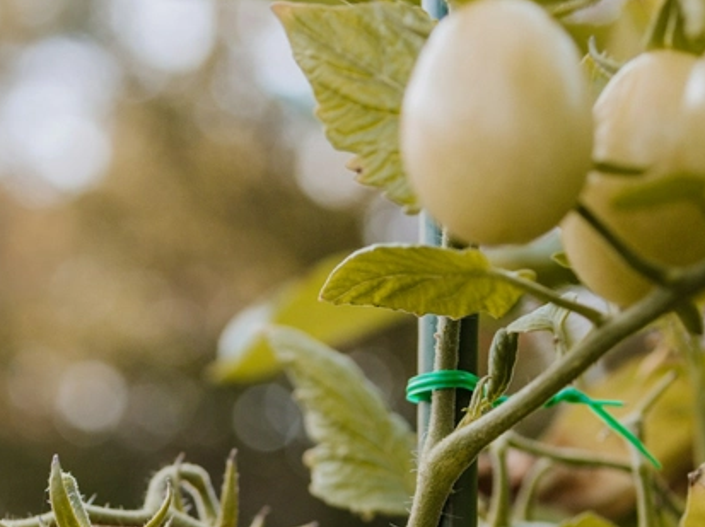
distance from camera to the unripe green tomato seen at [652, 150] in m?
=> around 0.249 m
